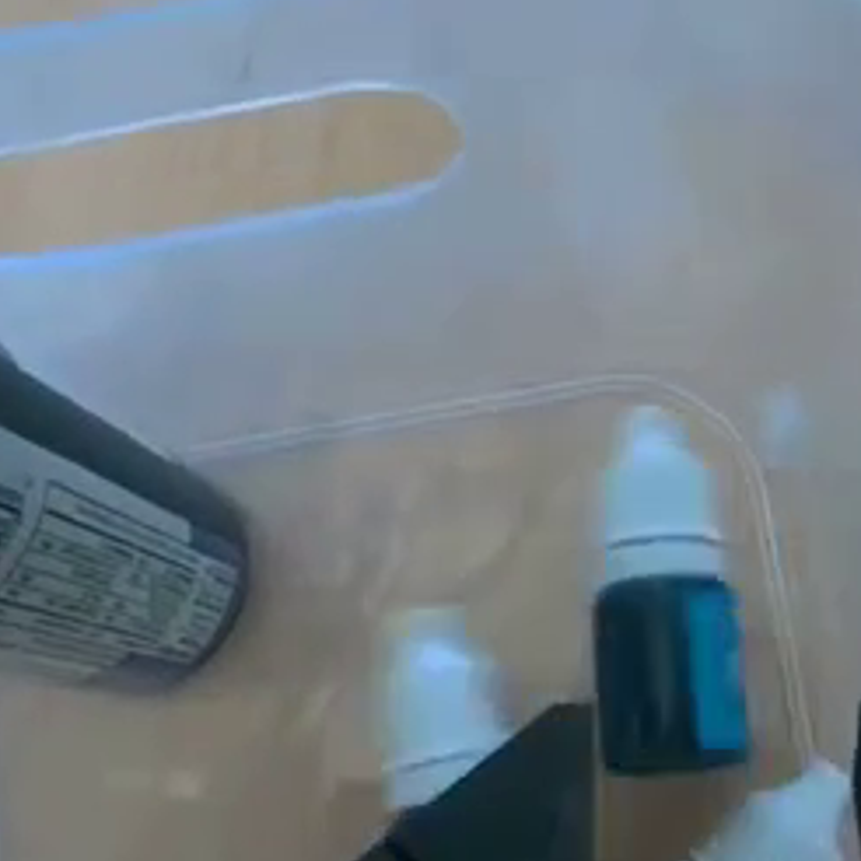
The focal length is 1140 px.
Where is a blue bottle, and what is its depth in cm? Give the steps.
Position in the image: (666, 610)
Opposite edges: (595, 595), (731, 584)
Apparent size = sqrt((731 - 595)**2 + (595 - 584)**2) = 136 px
Actual size ~ 1.8 cm
Depth = focal length * actual size / apparent size = 1140 * 1.8 / 136 = 15.1 cm
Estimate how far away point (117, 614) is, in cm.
12.9
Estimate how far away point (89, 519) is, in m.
0.12
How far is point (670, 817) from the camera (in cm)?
15.8
